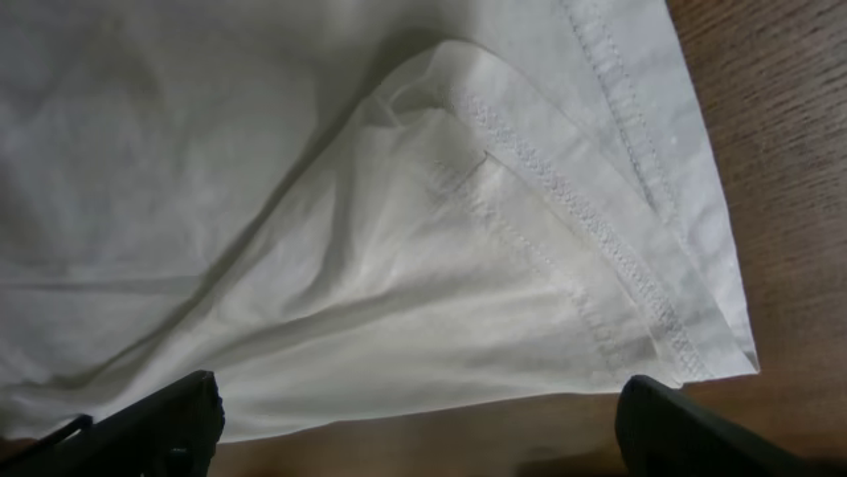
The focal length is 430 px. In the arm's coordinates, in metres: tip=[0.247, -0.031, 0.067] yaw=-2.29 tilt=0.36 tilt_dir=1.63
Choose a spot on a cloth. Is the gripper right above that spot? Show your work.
Cloth: at (471, 259)
Going straight down, the gripper lands at: (476, 203)
Error right in the picture ≈ 0.000 m
Error up in the picture ≈ -0.028 m
Picture right, in the arm's axes = (cos(yaw), sin(yaw)) = (cos(-2.29), sin(-2.29)) = (-0.659, -0.752)
Picture up, in the arm's axes = (-sin(yaw), cos(yaw)) = (0.752, -0.659)
Move = error right × picture right + error up × picture up = 0.000 × (-0.659, -0.752) + (-0.028) × (0.752, -0.659) = (-0.021, 0.018) m
New position = tip + move = (0.247, -0.031) + (-0.021, 0.018) = (0.226, -0.013) m
Distance to move = √((-0.021)² + 0.018²) = 0.028 m
Lined up (within 0.02 m)? 0.028 ≥ 0.02, so no
